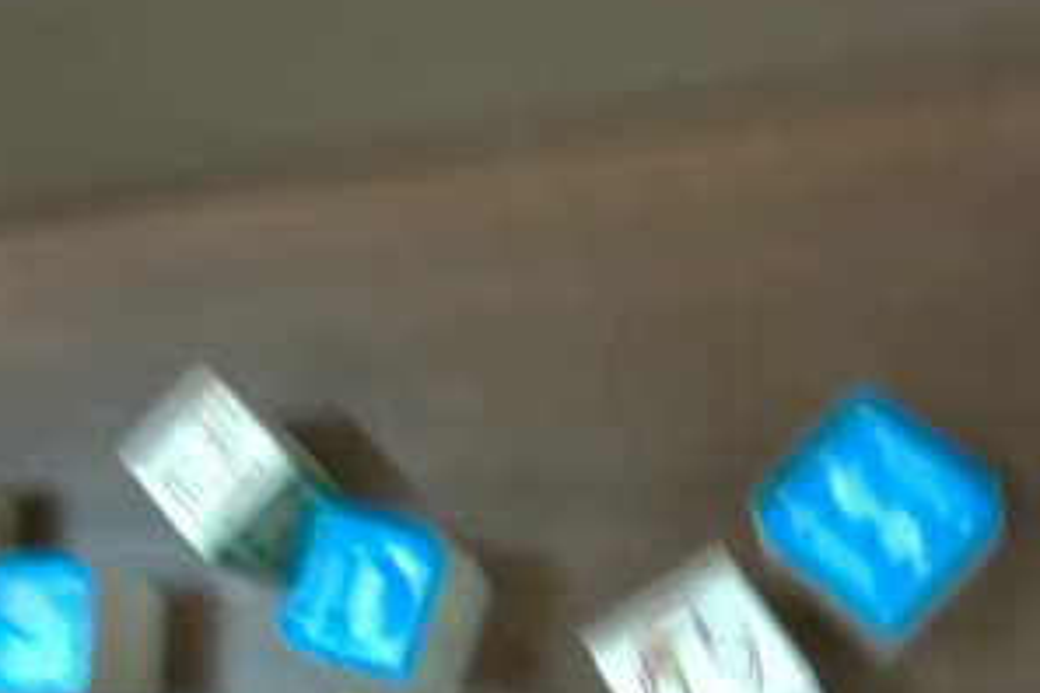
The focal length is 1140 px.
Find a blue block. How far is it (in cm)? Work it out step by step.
Location: (365, 579)
Opposite edges: (340, 667), (390, 514)
Span in pixels = sqrt((390 - 340)^2 + (667 - 514)^2) = 161 px
Physical span ≈ 3.2 cm
Distance = focal length * physical span / span in pixels = 1140 * 3.2 / 161 = 22.7 cm
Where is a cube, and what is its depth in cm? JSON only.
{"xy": [702, 663], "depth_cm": 19.9}
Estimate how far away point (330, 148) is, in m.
0.299
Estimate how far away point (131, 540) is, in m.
0.290
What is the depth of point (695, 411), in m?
0.244
